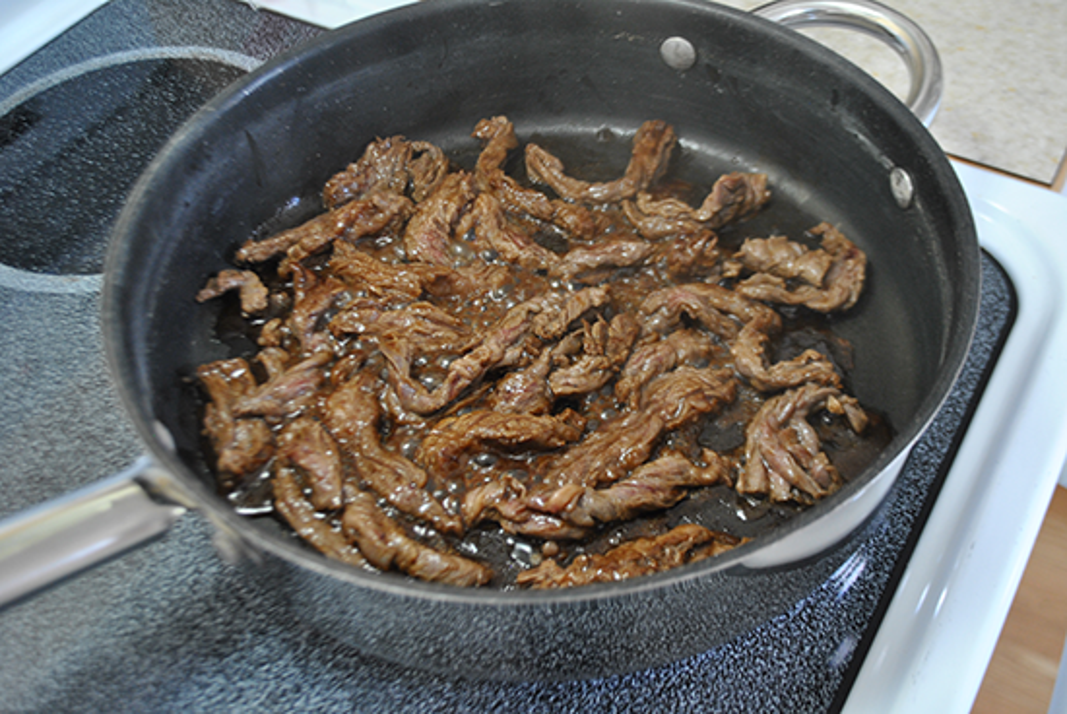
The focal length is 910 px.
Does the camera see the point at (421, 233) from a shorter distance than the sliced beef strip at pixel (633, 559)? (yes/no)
No.
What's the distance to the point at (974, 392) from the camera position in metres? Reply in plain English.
The point at (974, 392) sits about 0.323 metres away.
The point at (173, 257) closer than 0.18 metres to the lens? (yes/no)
No.
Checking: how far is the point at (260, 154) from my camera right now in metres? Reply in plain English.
Close to 0.365 metres.
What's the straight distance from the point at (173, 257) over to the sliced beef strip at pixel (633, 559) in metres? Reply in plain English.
About 0.195 metres, straight-line.
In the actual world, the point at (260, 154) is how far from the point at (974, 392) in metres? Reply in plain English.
About 0.284 metres, straight-line.
